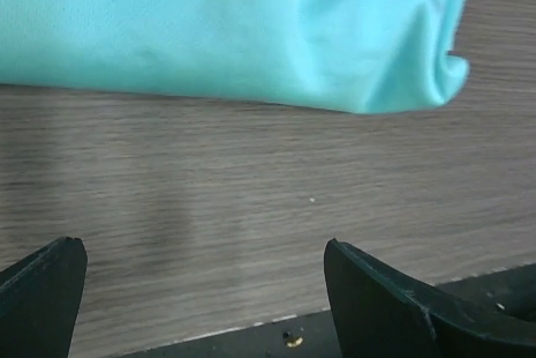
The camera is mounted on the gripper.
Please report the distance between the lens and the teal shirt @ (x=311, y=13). 16.9 centimeters
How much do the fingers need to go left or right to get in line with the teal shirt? right: 4.1 centimeters
